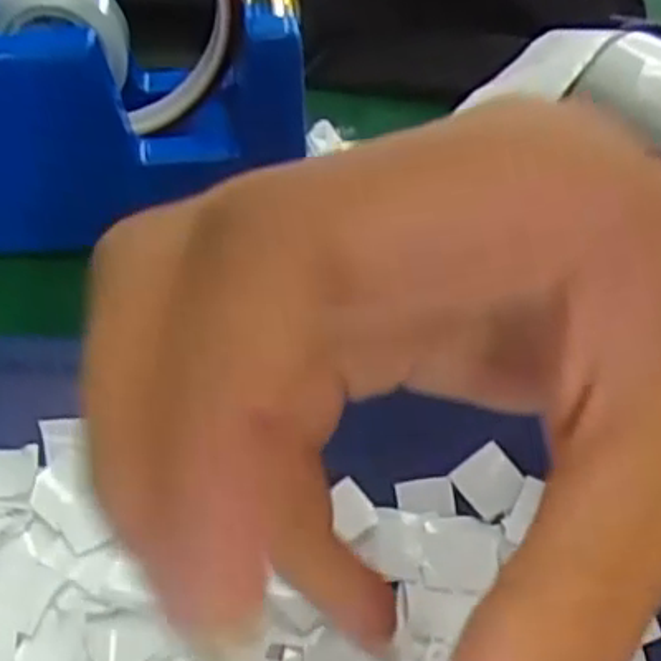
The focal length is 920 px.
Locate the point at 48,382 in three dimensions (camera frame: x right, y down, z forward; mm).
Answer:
(-75, 14, 241)

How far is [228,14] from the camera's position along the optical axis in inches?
10.67

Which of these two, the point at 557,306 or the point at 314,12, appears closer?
the point at 557,306

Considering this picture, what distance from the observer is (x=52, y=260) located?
0.32m

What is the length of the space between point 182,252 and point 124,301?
0.01 m

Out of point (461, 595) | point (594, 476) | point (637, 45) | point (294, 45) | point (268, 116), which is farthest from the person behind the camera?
point (637, 45)

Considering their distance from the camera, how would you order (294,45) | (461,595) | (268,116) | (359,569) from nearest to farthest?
1. (359,569)
2. (461,595)
3. (294,45)
4. (268,116)

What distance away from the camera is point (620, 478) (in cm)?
12.4

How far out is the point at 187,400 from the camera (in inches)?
4.62

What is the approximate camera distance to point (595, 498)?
0.12m

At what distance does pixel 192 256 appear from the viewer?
123 millimetres

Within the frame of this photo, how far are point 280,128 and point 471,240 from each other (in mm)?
179

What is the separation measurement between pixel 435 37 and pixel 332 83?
4.5 centimetres

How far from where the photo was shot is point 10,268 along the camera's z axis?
0.32m

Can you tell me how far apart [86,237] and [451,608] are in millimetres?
170

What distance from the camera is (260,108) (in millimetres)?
294

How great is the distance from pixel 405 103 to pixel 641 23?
11.0 centimetres

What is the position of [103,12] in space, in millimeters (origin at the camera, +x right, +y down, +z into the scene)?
(-68, -96, 276)

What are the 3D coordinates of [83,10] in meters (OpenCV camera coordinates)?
(-0.074, -0.095, 0.273)

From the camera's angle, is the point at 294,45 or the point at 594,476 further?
the point at 294,45

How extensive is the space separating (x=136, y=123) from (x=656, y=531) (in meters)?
0.23

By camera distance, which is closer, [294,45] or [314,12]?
[294,45]

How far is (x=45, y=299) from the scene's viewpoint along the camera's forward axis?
324mm
